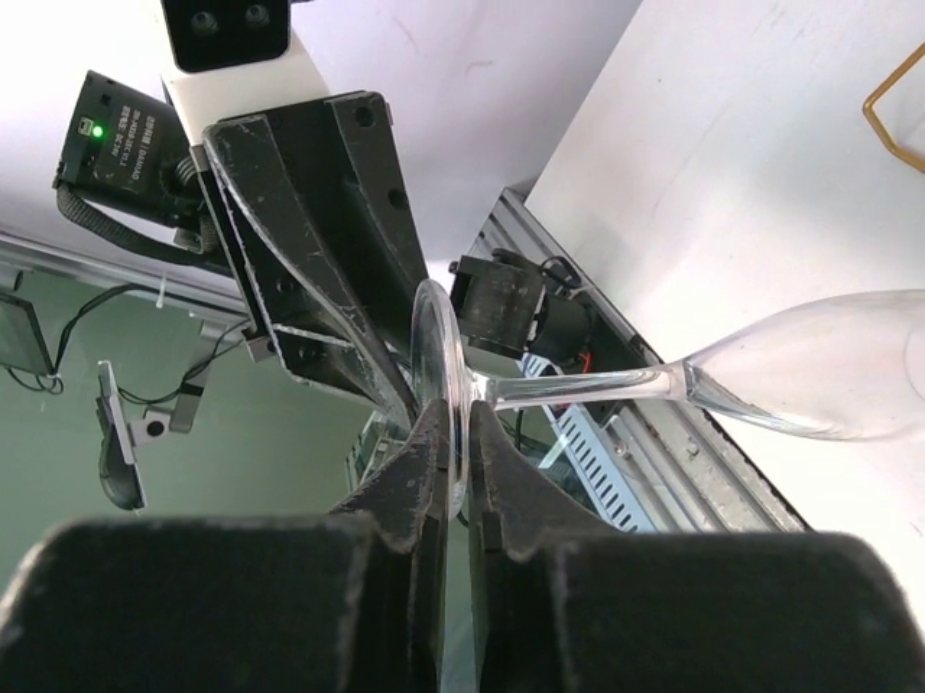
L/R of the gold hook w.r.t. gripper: Right.
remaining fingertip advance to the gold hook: 0.229 meters.
